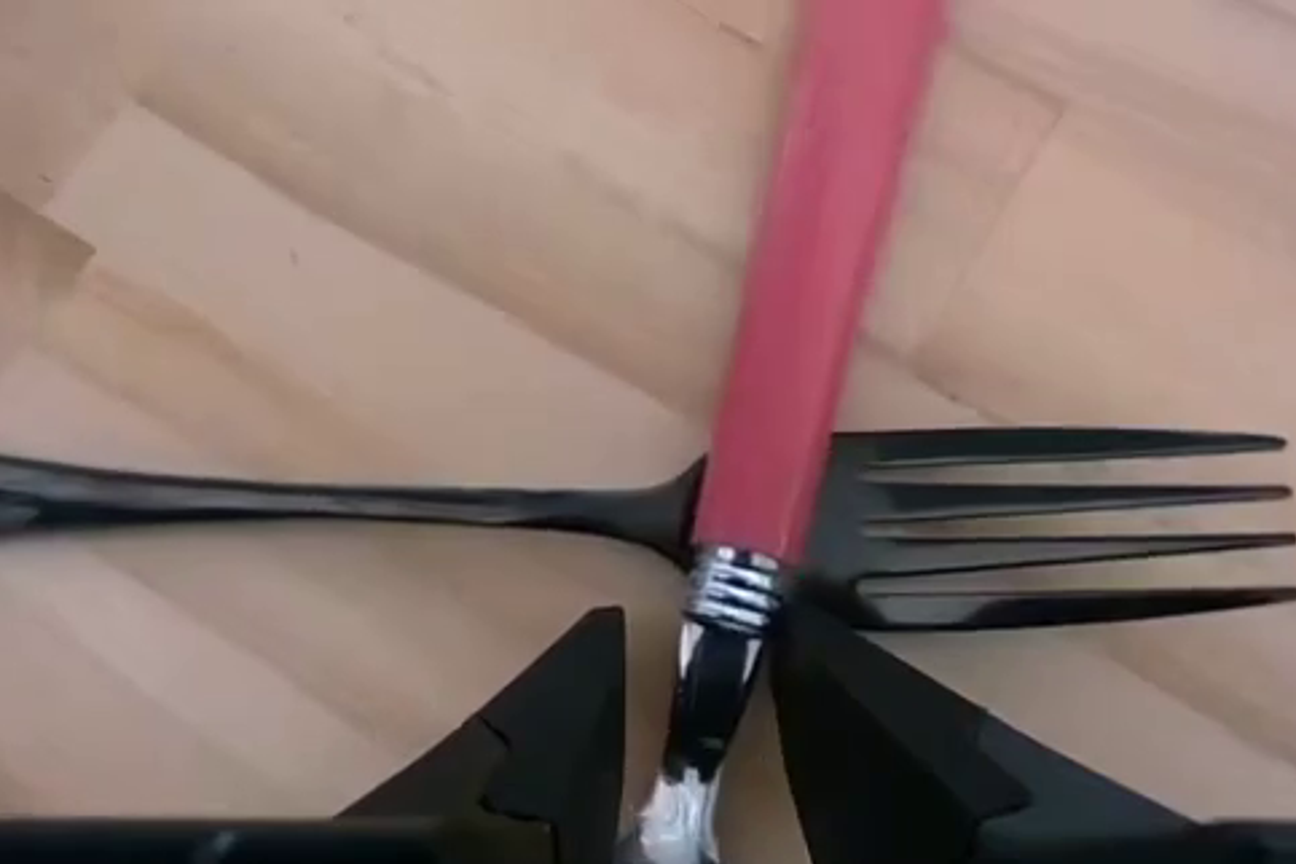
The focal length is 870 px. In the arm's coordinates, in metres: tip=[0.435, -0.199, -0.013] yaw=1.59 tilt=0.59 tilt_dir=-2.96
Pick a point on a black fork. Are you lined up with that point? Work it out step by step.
Black fork: at (843, 527)
Where the gripper would land: (710, 636)
Gap right in the picture ~ 0.015 m
Gap up in the picture ~ 0.011 m
Picture right, in the arm's axes = (cos(yaw), sin(yaw)) = (cos(1.59), sin(1.59)) = (-0.019, 1.000)
Picture up, in the arm's axes = (-sin(yaw), cos(yaw)) = (-1.000, -0.019)
Move = gap right * picture right + gap up * picture up = 0.015 * (-0.019, 1.000) + 0.011 * (-1.000, -0.019) = (-0.011, 0.015) m
Goal = tip + move = (0.435, -0.199) + (-0.011, 0.015) = (0.424, -0.184) m
Length of the move = sqrt((-0.011)**2 + 0.015**2) = 0.019 m
Lined up (within 0.02 m)? 0.019 < 0.02, so yes
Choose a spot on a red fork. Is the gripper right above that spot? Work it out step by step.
Red fork: at (808, 296)
Where the gripper would land: (710, 636)
Gap right in the picture ~ 0.012 m
Gap up in the picture ~ 0.036 m
Picture right, in the arm's axes = (cos(yaw), sin(yaw)) = (cos(1.59), sin(1.59)) = (-0.019, 1.000)
Picture up, in the arm's axes = (-sin(yaw), cos(yaw)) = (-1.000, -0.019)
Move = gap right * picture right + gap up * picture up = 0.012 * (-0.019, 1.000) + 0.036 * (-1.000, -0.019) = (-0.036, 0.011) m
Goal = tip + move = (0.435, -0.199) + (-0.036, 0.011) = (0.399, -0.188) m
Length of the move = sqrt((-0.036)**2 + 0.011**2) = 0.038 m
Lined up (within 0.02 m)? 0.038 >= 0.02, so no
